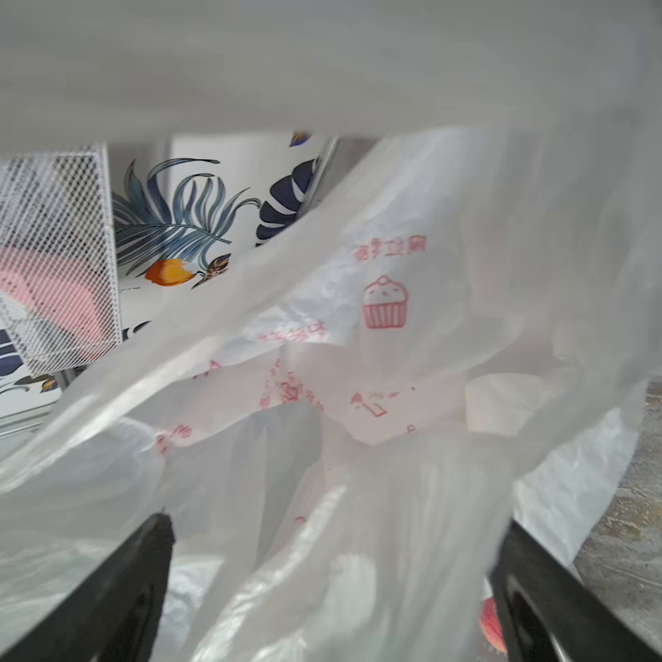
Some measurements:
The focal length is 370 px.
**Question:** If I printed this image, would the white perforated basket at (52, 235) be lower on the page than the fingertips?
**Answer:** no

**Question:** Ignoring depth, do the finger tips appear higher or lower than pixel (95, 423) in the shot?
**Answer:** lower

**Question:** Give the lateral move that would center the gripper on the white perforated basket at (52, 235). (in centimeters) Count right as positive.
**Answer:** -26.0

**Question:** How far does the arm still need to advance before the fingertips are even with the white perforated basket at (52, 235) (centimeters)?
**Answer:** 27.4

